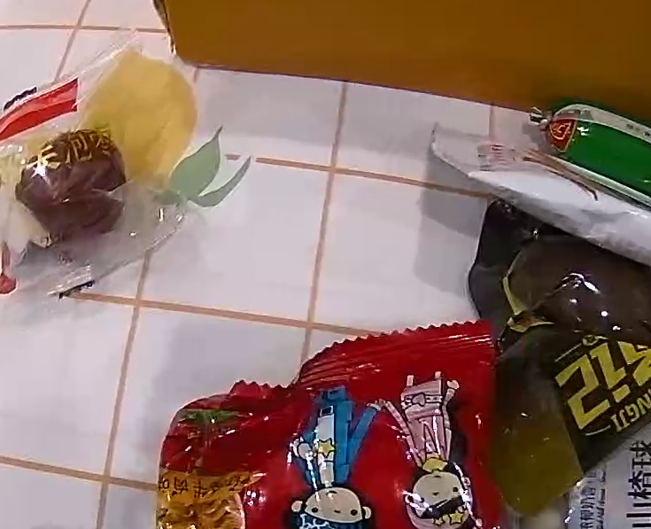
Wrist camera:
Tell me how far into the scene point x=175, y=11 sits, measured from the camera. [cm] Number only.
18.3

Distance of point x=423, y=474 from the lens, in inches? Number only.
5.1

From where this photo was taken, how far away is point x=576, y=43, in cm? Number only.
17.4

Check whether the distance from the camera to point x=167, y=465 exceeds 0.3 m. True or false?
false

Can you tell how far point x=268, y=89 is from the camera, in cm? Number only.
20.8

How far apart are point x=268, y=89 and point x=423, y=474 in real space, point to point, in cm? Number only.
13.2

